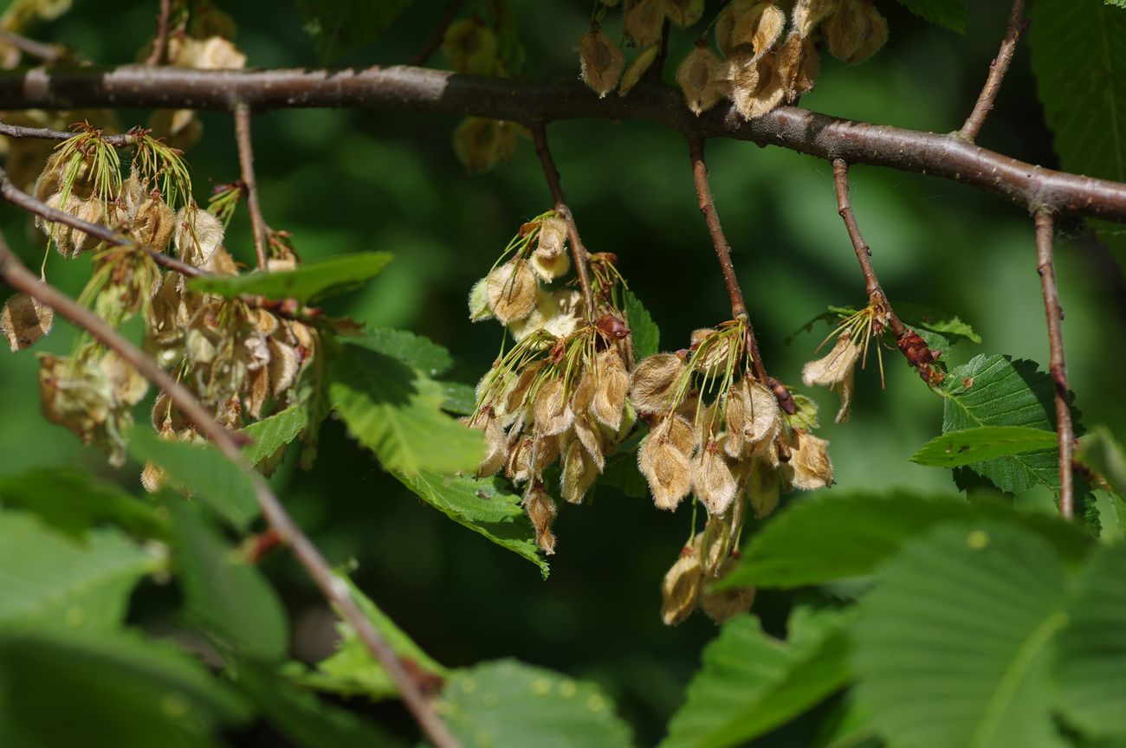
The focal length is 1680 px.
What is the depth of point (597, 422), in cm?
27.5
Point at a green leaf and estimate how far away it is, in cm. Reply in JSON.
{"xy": [870, 536], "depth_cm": 20.8}
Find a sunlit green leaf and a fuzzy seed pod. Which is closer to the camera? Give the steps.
Sunlit green leaf: pixel (300, 279), depth ~ 22.5 cm
Fuzzy seed pod: pixel (667, 461), depth ~ 27.1 cm
Compare the depths: 22.5 < 27.1
Closer to the camera: sunlit green leaf
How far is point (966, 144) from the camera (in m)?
0.28
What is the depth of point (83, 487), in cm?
21.3
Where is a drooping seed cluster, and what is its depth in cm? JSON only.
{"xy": [551, 370], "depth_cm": 27.7}
